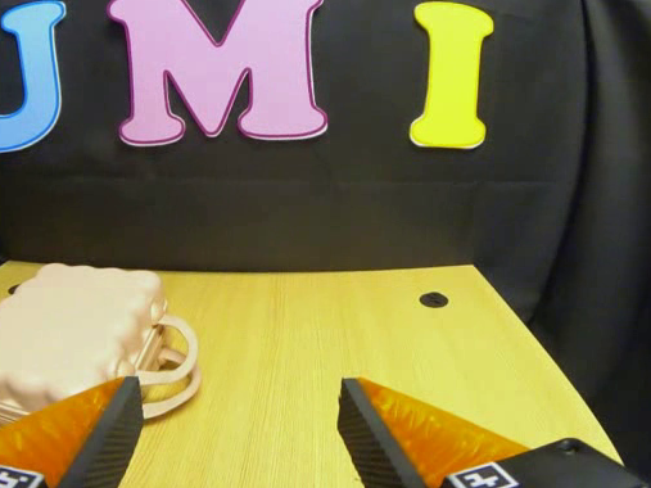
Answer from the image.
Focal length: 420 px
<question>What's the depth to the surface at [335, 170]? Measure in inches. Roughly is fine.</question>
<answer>29</answer>
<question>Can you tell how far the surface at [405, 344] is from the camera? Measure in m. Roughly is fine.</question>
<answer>0.64</answer>
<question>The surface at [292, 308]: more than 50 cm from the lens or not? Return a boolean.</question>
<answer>true</answer>
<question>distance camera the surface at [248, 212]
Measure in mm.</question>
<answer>754</answer>
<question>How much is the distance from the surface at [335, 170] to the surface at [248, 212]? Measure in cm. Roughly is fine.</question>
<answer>18</answer>
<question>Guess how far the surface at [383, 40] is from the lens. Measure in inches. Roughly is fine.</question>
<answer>25</answer>
